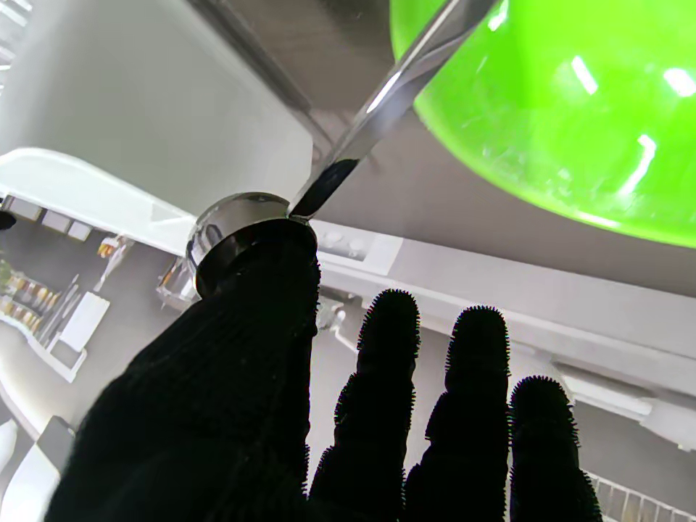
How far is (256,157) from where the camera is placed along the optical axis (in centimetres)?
20.7

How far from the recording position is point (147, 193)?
5.76 inches

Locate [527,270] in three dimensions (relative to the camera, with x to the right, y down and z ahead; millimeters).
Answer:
(195, 11, 433)

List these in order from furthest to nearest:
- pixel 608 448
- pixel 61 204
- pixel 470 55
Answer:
pixel 608 448, pixel 61 204, pixel 470 55

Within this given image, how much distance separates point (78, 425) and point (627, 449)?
70.8 cm

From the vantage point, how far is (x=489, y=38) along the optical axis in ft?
0.39

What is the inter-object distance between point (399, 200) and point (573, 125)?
0.24m

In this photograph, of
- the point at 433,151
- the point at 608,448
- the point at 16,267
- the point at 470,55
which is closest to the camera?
the point at 470,55

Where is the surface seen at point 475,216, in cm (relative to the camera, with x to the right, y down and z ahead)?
(11.4, -4.0, 35.9)

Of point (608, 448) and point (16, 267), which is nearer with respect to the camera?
point (608, 448)

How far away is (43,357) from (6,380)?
0.12 m

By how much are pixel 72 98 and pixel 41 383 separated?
0.77 meters

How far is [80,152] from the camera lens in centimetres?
12.6

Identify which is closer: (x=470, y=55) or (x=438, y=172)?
(x=470, y=55)

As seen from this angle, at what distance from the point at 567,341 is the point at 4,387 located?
3.153ft

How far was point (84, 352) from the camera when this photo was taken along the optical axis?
26.39 inches

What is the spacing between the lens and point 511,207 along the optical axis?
317mm

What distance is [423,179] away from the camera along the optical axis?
0.32m

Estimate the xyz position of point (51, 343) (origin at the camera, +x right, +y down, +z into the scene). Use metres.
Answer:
(-0.562, 0.156, 0.734)

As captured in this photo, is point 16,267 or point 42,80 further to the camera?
point 16,267

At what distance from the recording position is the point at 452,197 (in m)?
0.34

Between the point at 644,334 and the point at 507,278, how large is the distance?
131 millimetres

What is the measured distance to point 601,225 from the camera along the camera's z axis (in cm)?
15.9
